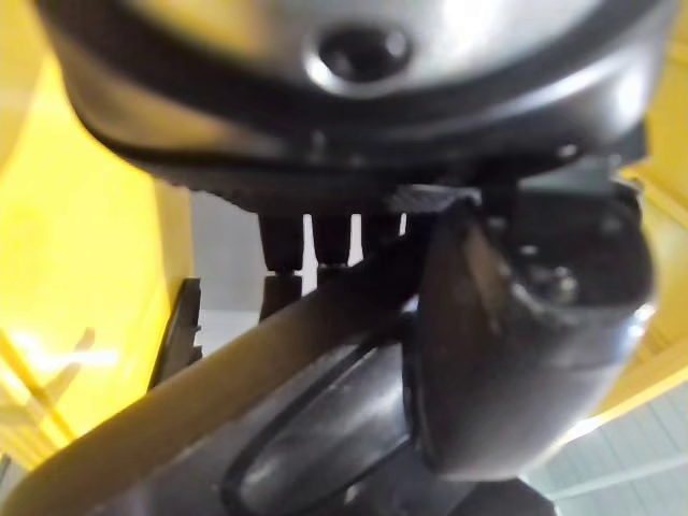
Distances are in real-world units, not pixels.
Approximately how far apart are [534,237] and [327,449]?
0.186 ft

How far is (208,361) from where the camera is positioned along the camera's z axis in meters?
0.073

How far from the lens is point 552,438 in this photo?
55 millimetres

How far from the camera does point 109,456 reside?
61 mm

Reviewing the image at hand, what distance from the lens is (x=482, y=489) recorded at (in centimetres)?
8.6

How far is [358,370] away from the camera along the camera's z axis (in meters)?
0.068

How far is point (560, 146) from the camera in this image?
4.8cm

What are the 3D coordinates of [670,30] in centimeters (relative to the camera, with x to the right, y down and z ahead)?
(4.0, -3.2, 4.0)

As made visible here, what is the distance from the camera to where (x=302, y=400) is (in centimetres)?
6.4

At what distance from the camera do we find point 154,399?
6.9cm

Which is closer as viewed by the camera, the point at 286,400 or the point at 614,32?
the point at 614,32

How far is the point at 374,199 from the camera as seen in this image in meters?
0.062

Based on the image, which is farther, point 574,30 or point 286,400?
point 286,400

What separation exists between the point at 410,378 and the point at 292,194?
4.6 cm

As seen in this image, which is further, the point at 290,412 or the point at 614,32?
the point at 290,412

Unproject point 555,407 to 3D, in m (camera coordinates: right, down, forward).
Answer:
(0.030, 0.020, 0.049)

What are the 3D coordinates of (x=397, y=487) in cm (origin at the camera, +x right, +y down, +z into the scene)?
(0.9, 4.7, 7.3)

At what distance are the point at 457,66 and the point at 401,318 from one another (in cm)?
4.7

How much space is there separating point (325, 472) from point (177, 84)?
0.074 m

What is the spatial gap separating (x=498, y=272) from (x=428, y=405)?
0.034 meters
